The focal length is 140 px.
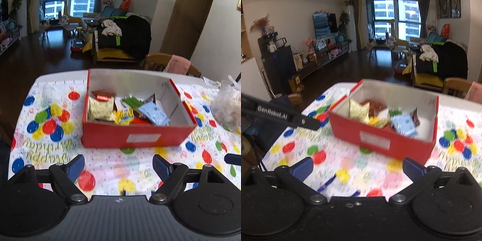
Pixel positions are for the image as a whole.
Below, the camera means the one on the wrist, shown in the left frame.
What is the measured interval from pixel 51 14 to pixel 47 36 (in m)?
1.145

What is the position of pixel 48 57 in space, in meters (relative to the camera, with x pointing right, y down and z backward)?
(-1.336, -1.189, -2.134)

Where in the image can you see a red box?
(138,138)

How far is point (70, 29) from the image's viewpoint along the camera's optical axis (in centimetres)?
305.1

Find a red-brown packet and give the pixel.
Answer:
(102,94)

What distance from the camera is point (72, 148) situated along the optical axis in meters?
0.337

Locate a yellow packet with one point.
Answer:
(124,117)

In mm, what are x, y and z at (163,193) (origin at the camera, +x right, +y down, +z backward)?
(22, 38, -62)

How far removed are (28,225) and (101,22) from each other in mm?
2256

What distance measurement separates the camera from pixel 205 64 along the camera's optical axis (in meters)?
1.060

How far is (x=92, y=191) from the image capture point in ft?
0.905

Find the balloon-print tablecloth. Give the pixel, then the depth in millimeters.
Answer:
(50, 130), 357 millimeters

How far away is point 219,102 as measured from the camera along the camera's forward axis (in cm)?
50.9

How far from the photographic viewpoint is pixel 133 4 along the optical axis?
2.081 metres

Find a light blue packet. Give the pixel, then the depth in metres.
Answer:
[154,114], 0.389 metres

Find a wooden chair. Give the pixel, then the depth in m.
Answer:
(157,58), 0.862 m

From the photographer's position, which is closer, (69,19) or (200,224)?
(200,224)

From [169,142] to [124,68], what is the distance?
1.939 metres

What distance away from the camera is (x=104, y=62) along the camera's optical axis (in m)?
2.127

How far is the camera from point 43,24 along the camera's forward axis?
229.9 centimetres

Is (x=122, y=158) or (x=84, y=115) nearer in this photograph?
(x=84, y=115)

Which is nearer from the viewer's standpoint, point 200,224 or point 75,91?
point 200,224

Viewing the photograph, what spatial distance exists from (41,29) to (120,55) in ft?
7.104
